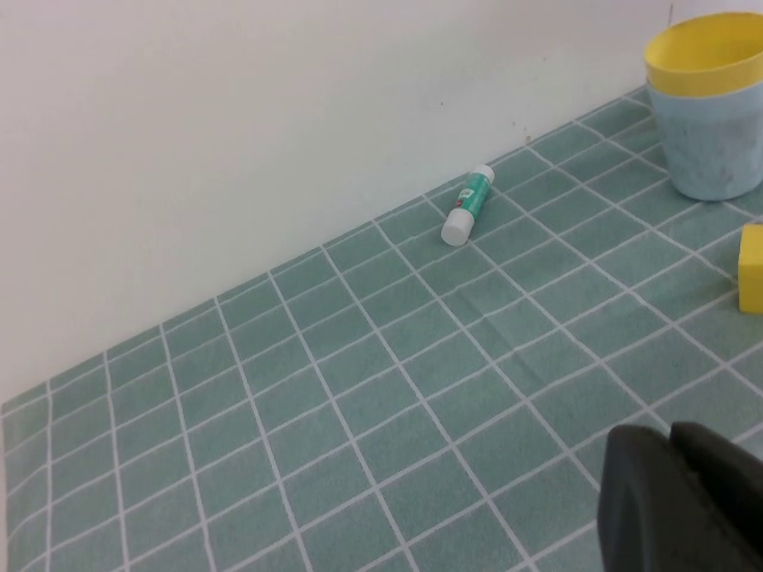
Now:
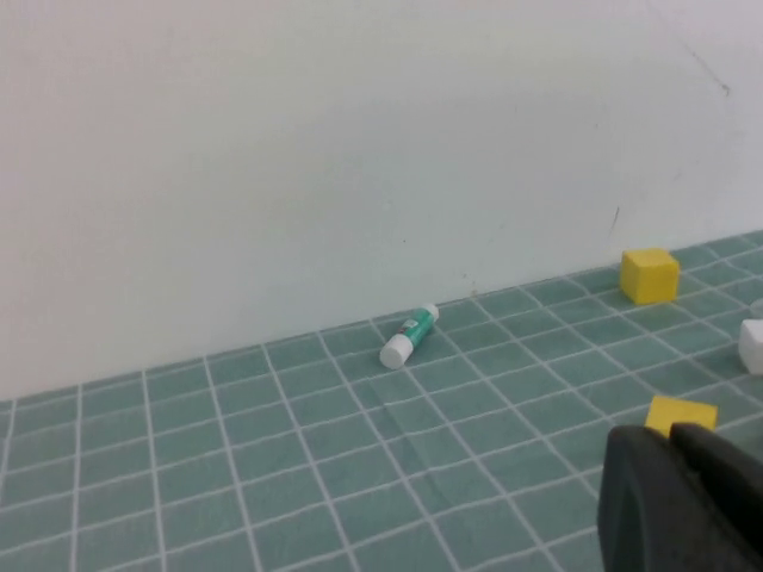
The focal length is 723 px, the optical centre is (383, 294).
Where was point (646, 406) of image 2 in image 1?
[737, 232]
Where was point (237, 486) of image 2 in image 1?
[332, 401]
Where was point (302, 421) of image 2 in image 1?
[378, 321]
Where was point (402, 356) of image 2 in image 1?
[464, 232]
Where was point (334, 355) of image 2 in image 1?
[395, 243]
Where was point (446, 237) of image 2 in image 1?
[486, 88]
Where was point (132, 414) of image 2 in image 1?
[216, 345]
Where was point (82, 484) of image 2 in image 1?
[189, 425]
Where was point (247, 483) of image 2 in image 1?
[340, 396]
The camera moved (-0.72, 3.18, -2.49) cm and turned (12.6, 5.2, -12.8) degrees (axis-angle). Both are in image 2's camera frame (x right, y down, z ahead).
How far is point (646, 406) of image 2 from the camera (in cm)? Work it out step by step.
In image 1: (737, 232)
Lens distortion: small
Corrected for the turn = (737, 232) rotated by (-12.6, -5.2, 12.8) degrees = (652, 461)
Parallax in y = 461 − 406 = 55 px
Pixels from centre = 461 − 294 = 167 px
Depth = (focal length × move down − pixels from centre × move ahead) / parallax = (723 × 3.18 − 167 × (-2.49)) / 55 = (2299.14 − (-415.83)) / 55 = 2714.97 / 55 = 49.4 cm
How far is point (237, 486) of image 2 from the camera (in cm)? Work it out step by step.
In image 1: (332, 401)
Lens distortion: small
Corrected for the turn = (332, 401) rotated by (-12.6, -5.2, 12.8) degrees = (218, 550)
Parallax in y = 550 − 486 = 64 px
Pixels from centre = 550 − 294 = 256 px
Depth = (focal length × move down − pixels from centre × move ahead) / parallax = (723 × 3.18 − 256 × (-2.49)) / 64 = (2299.14 − (-637.44)) / 64 = 2936.58 / 64 = 45.9 cm
